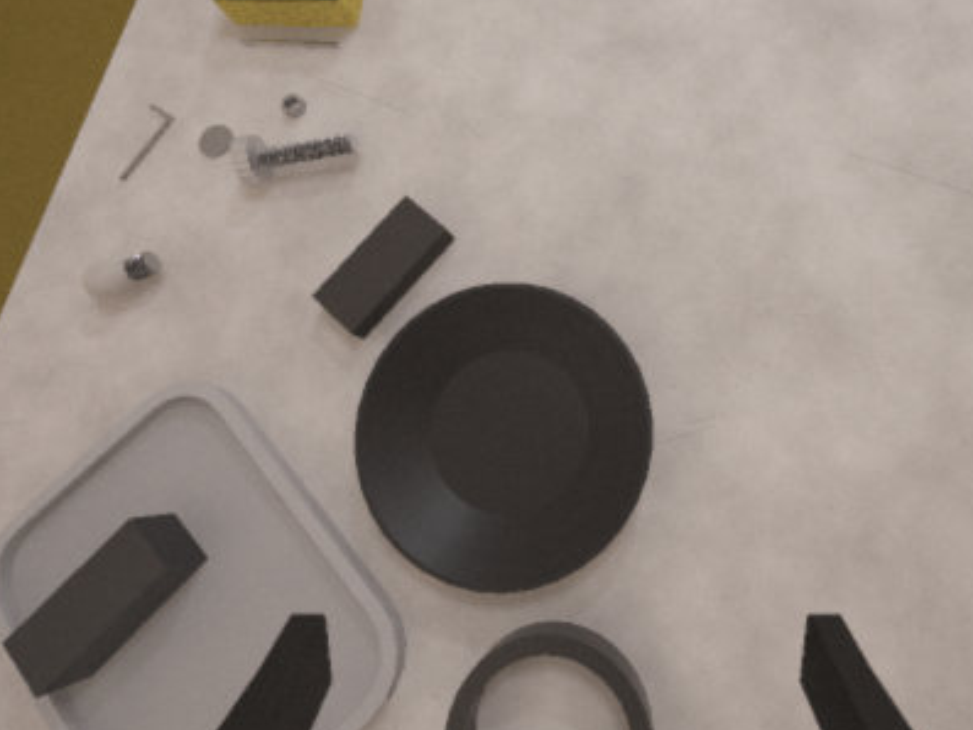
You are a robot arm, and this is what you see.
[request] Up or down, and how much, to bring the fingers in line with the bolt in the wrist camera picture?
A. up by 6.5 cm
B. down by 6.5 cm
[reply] A
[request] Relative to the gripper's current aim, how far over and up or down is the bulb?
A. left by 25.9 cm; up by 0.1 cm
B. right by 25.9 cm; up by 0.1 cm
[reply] A
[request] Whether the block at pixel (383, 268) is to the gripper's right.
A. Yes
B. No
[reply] B
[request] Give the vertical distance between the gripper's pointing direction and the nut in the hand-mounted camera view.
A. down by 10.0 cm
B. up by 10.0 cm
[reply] B
